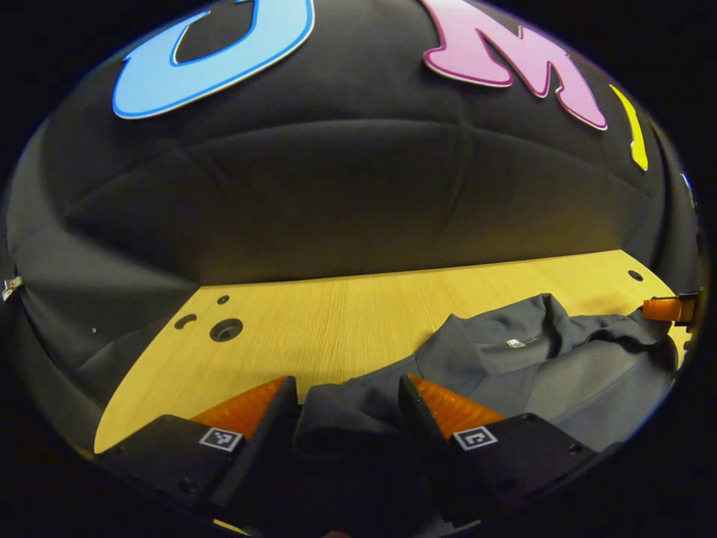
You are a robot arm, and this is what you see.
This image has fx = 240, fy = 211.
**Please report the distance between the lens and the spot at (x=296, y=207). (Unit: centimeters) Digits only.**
27.7

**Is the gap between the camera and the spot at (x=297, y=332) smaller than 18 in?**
Yes.

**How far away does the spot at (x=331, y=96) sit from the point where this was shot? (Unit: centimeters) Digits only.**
18.3

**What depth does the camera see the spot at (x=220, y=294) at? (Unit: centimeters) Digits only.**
37.8

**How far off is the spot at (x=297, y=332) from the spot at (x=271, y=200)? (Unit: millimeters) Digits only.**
189

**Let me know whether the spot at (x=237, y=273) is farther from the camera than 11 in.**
Yes.

